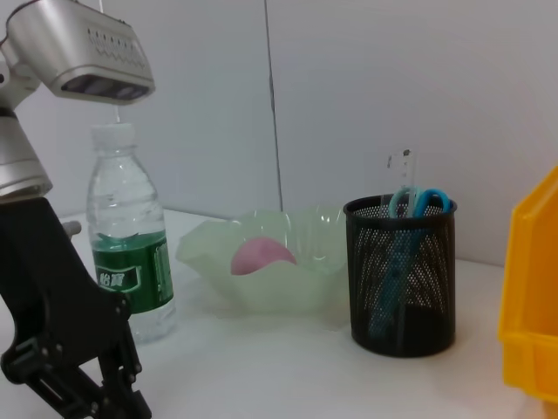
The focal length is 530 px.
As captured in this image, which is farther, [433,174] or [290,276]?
[433,174]

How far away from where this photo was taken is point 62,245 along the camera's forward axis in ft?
0.896

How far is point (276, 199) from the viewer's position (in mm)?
745

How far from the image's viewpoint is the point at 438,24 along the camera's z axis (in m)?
0.531

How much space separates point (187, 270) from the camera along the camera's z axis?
60.1cm

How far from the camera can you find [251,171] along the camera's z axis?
30.21 inches

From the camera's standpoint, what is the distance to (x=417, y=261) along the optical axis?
36.8 centimetres

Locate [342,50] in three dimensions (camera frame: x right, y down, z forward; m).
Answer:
(0.066, -0.186, 0.614)

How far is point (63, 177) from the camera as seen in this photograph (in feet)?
3.106

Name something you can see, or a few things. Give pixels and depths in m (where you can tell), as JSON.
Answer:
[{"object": "pale green fruit plate", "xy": [288, 278], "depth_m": 0.426}, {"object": "clear ruler", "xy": [398, 166]}, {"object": "pink peach", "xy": [260, 257], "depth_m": 0.487}, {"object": "black mesh pen holder", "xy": [403, 278]}, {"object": "bottle", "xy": [129, 252], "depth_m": 0.413}]

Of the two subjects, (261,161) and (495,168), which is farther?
(261,161)

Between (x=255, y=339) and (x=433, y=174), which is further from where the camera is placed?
(x=433, y=174)

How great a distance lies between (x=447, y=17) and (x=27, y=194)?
1.383 feet

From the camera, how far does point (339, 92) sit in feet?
2.063

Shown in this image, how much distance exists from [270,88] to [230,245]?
0.819ft

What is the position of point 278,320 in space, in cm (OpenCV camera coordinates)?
(-0.6, 9.5, 45.5)

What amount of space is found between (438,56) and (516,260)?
30.8 cm

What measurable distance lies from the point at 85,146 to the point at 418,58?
2.136ft
